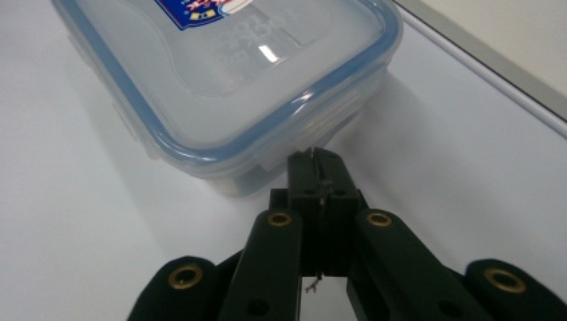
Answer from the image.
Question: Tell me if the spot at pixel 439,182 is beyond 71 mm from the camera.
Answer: yes

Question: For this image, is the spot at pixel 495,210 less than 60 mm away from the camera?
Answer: no

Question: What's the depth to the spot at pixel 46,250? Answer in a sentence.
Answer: The z-distance from the camera to the spot at pixel 46,250 is 119 mm.

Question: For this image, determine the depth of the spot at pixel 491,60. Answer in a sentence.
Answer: The z-distance from the camera to the spot at pixel 491,60 is 140 mm.

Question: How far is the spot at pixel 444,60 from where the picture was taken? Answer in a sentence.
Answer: The spot at pixel 444,60 appears at a camera distance of 152 mm.

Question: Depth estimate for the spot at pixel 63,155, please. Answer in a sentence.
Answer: Seen from the camera, the spot at pixel 63,155 lies at a depth of 138 mm.

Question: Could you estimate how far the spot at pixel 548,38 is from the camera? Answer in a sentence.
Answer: The distance from the camera to the spot at pixel 548,38 is 137 mm.

